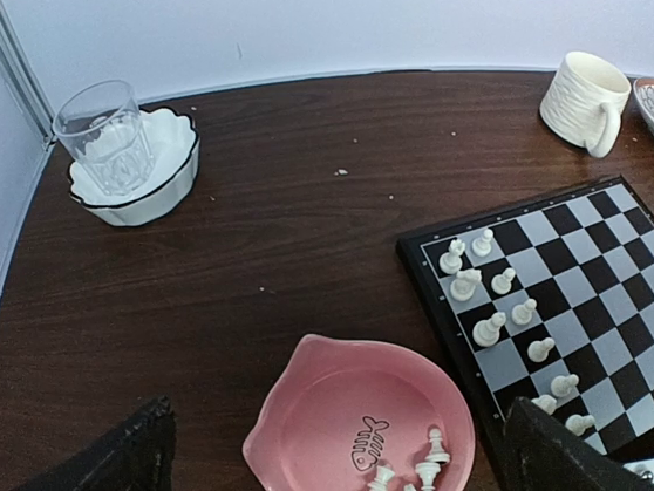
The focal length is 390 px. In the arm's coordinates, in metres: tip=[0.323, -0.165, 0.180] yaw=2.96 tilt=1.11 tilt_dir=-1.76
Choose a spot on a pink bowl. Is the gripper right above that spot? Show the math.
Pink bowl: pixel (343, 394)
Where the gripper would land: (337, 465)
Error right in the picture ≈ 0.003 m
Error up in the picture ≈ 0.048 m
Picture right, in the arm's axes = (cos(yaw), sin(yaw)) = (cos(2.96), sin(2.96)) = (-0.984, 0.181)
Picture up, in the arm's axes = (-sin(yaw), cos(yaw)) = (-0.181, -0.984)
Move = error right * picture right + error up * picture up = 0.003 * (-0.984, 0.181) + 0.048 * (-0.181, -0.984) = (-0.012, -0.047) m
Target = tip + move = (0.323, -0.165) + (-0.012, -0.047) = (0.311, -0.212) m
Length of the move = sqrt((-0.012)^2 + (-0.047)^2) = 0.049 m
Lined up (within 0.02 m)? 0.049 >= 0.02, so no
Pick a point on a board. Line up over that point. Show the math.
Board: pixel (614, 291)
Where the gripper would land: (337, 465)
Error right in the picture ≈ 0.236 m
Error up in the picture ≈ 0.115 m
Picture right, in the arm's axes = (cos(yaw), sin(yaw)) = (cos(2.96), sin(2.96)) = (-0.984, 0.181)
Picture up, in the arm's axes = (-sin(yaw), cos(yaw)) = (-0.181, -0.984)
Move = error right * picture right + error up * picture up = 0.236 * (-0.984, 0.181) + 0.115 * (-0.181, -0.984) = (-0.253, -0.070) m
Target = tip + move = (0.323, -0.165) + (-0.253, -0.070) = (0.070, -0.235) m
Length of the move = sqrt((-0.253)^2 + (-0.070)^2) = 0.263 m
Lined up to begin with (within 0.02 m)? 0.263 >= 0.02, so no
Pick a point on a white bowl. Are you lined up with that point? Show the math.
White bowl: pixel (171, 134)
Where the gripper would land: (337, 465)
Error right in the picture ≈ -0.176 m
Error up in the picture ≈ 0.288 m
Picture right, in the arm's axes = (cos(yaw), sin(yaw)) = (cos(2.96), sin(2.96)) = (-0.984, 0.181)
Picture up, in the arm's axes = (-sin(yaw), cos(yaw)) = (-0.181, -0.984)
Move = error right * picture right + error up * picture up = -0.176 * (-0.984, 0.181) + 0.288 * (-0.181, -0.984) = (0.121, -0.315) m
Target = tip + move = (0.323, -0.165) + (0.121, -0.315) = (0.444, -0.480) m
Length of the move = sqrt(0.121^2 + (-0.315)^2) = 0.337 m
Lined up (within 0.02 m)? 0.337 >= 0.02, so no
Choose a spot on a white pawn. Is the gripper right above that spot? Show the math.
White pawn: pixel (486, 329)
Where the gripper would land: (337, 465)
Error right in the picture ≈ 0.102 m
Error up in the picture ≈ 0.086 m
Picture right, in the arm's axes = (cos(yaw), sin(yaw)) = (cos(2.96), sin(2.96)) = (-0.984, 0.181)
Picture up, in the arm's axes = (-sin(yaw), cos(yaw)) = (-0.181, -0.984)
Move = error right * picture right + error up * picture up = 0.102 * (-0.984, 0.181) + 0.086 * (-0.181, -0.984) = (-0.116, -0.066) m
Target = tip + move = (0.323, -0.165) + (-0.116, -0.066) = (0.207, -0.231) m
Length of the move = sqrt((-0.116)^2 + (-0.066)^2) = 0.133 m
Lined up (within 0.02 m)? 0.133 >= 0.02, so no
